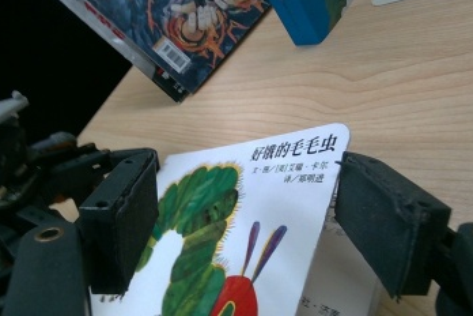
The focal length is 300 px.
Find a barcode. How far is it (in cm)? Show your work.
Pixel: (167, 52)
Edges: (159, 41), (185, 67)
Apparent size = √((185 − 159)² + (67 − 41)²) = 37 px
Real size ≈ 3.9 cm
Depth = focal length × real size ÷ apparent size = 300 × 3.9 ÷ 37 = 31.6 cm
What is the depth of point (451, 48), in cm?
16.8
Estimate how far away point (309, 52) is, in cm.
24.8
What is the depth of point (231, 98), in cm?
28.1
